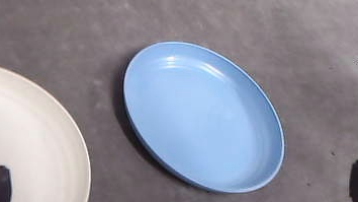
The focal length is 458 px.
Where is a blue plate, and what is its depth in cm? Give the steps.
Position in the image: (202, 116)
Edge pixels: (128, 62), (276, 174)
Span in the image = √((276 − 128)² + (174 − 62)²) = 186 px
Physical span ≈ 19.8 cm
Depth = focal length × physical span / span in the image = 458 × 19.8 / 186 = 48.8 cm
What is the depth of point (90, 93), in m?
0.477
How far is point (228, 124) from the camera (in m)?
0.538
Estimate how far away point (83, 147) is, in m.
0.407
